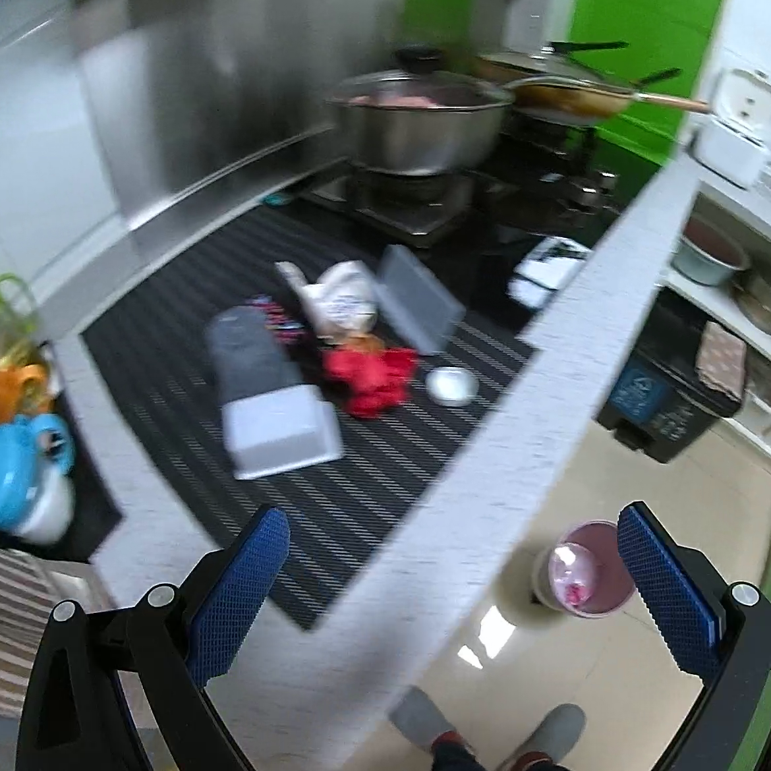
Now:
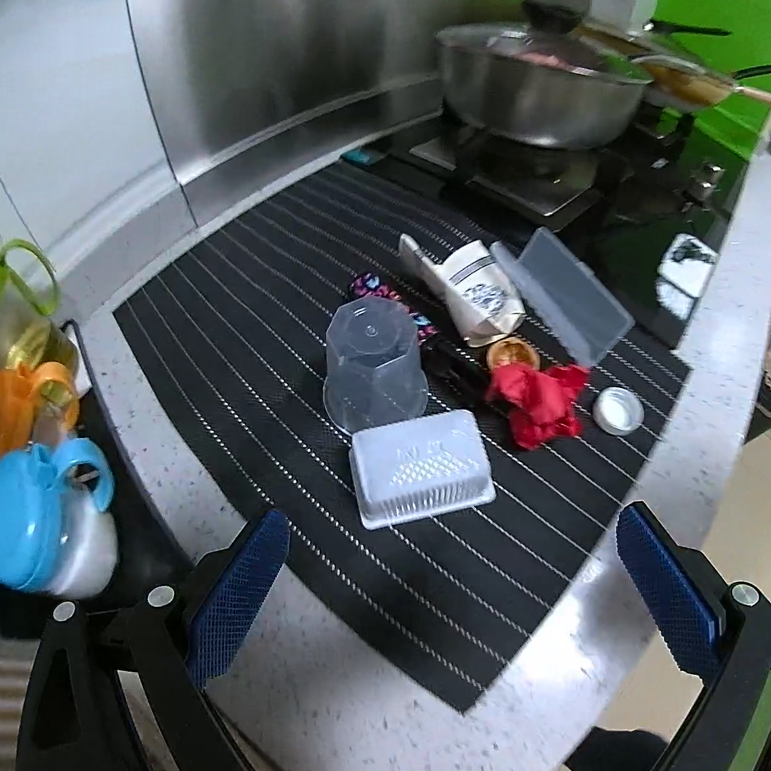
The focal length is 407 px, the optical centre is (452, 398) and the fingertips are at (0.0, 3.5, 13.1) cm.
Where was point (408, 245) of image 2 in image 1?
[283, 269]
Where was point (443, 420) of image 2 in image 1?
[287, 393]
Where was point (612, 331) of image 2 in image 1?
[443, 321]
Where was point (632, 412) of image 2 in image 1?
[465, 386]
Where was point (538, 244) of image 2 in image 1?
[388, 257]
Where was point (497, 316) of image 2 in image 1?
[349, 318]
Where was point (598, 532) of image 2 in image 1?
[423, 484]
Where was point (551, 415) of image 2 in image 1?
[370, 386]
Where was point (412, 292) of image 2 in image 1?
[294, 306]
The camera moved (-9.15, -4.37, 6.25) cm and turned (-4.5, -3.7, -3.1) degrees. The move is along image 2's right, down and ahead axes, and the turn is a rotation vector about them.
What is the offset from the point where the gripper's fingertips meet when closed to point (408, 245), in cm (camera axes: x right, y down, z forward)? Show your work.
In image 1: (283, 269)
Lens distortion: too large to triangulate
Estimated depth ≈ 26.7 cm
Right of the camera ≈ -3.0 cm
Down from the camera ≈ -10.6 cm
Offset = (right, down, depth) − fingertips = (-3.0, -10.6, 26.7) − (0.0, 3.5, 13.1) = (-3.0, -14.1, 13.6) cm
Would the fingertips close on that exact spot? no
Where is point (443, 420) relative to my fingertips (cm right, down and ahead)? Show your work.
In image 1: (287, 393)
Lens distortion: too large to triangulate
Estimated depth ≈ 21.8 cm
Right of the camera = (x − centre x) × depth ÷ focal length = (443 − 452) × 21.8 ÷ 407 = -0.5 cm
Down from the camera = (y − centre y) × depth ÷ focal length = (420 − 398) × 21.8 ÷ 407 = 1.2 cm
Offset = (right, down, depth) − fingertips = (-0.5, 1.2, 21.8) − (0.0, 3.5, 13.1) = (-0.5, -2.3, 8.7) cm
Would the fingertips close on that exact spot? no
